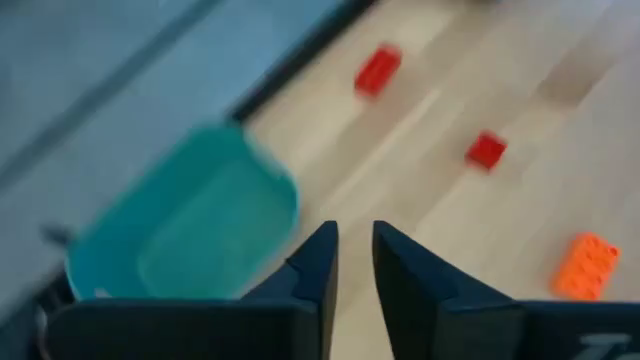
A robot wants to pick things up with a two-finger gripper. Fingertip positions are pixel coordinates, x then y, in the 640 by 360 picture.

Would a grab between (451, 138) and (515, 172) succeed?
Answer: Yes

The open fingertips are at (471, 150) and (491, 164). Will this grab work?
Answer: No

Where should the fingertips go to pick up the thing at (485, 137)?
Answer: [[462, 142], [505, 165]]

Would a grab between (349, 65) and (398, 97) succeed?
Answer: Yes

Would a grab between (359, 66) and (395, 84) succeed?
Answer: Yes

